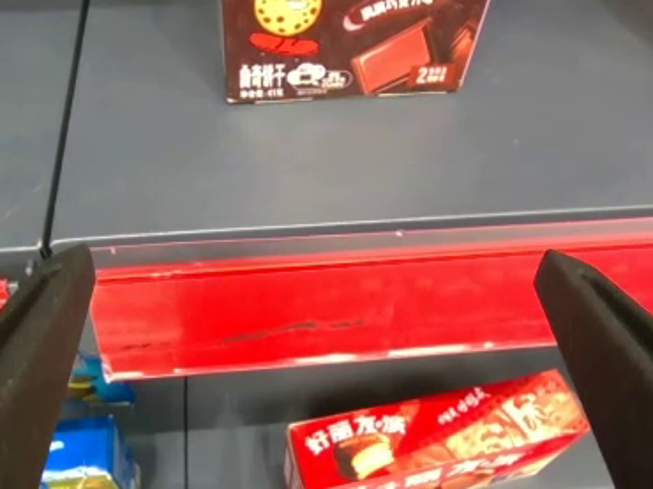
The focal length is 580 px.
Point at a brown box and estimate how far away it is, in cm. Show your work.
Location: (341, 30)
Edges: (225, 34), (477, 34)
Span in the image = 477 - 225 = 252 px
Physical span ≈ 8.7 cm
Depth = focal length * physical span / span in the image = 580 * 8.7 / 252 = 20.0 cm
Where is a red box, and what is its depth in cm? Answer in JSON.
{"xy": [380, 458], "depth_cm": 44.1}
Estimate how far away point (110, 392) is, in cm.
53.2
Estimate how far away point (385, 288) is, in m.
0.18
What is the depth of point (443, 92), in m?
0.22
